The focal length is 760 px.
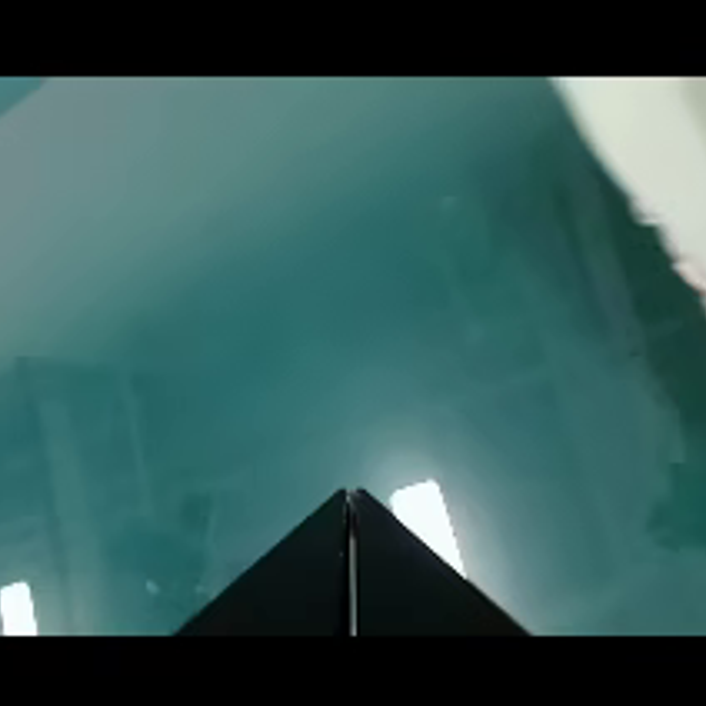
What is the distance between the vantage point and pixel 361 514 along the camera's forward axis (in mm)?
149

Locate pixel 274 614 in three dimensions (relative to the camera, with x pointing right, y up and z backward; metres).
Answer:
(-0.011, -0.037, -0.106)

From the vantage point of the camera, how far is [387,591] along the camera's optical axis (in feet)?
0.375

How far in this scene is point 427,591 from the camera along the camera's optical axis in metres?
0.114

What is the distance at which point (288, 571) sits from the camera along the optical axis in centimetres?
12.1

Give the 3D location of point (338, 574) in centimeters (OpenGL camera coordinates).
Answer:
(-0.3, -3.8, -12.9)

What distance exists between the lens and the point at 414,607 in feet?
0.355

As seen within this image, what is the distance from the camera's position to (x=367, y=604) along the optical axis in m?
0.125

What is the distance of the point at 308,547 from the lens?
13.1 centimetres

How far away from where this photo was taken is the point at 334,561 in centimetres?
12.8

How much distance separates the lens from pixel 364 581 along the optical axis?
12.8cm
